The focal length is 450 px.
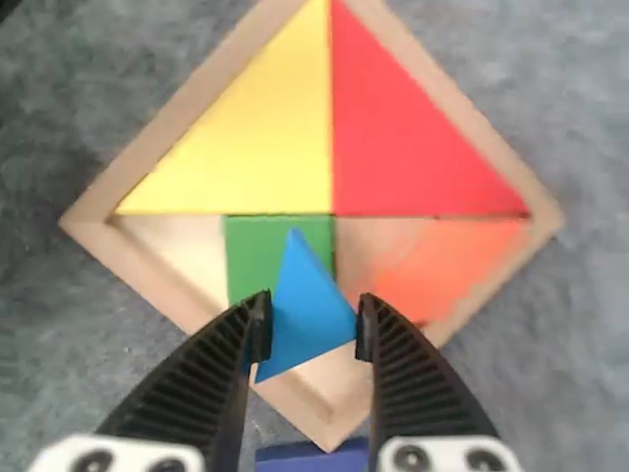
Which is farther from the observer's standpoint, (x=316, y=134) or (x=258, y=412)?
(x=258, y=412)

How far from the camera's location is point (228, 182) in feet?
0.470

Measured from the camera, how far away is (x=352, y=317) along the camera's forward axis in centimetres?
12.0

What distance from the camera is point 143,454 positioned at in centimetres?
7.1

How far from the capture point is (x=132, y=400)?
8.3cm

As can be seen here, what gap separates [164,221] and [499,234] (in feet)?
0.375

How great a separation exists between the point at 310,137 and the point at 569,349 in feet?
0.433

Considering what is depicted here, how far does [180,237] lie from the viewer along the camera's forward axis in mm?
152

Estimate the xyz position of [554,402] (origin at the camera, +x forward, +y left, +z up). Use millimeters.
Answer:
(179, -98, -69)

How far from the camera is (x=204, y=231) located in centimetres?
15.2

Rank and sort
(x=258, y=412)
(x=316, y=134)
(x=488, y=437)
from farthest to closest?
(x=258, y=412) > (x=316, y=134) > (x=488, y=437)

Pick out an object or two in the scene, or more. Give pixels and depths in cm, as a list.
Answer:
- blue triangle (296, 268): 11.9 cm
- tray (89, 222): 14.2 cm

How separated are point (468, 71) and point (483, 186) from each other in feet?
0.133

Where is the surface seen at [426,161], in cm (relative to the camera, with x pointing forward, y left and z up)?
(14.7, -3.8, 2.3)

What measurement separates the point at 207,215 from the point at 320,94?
0.055m

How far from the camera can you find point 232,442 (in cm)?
8.8

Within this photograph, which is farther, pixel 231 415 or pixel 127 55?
pixel 127 55

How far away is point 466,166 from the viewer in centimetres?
14.9
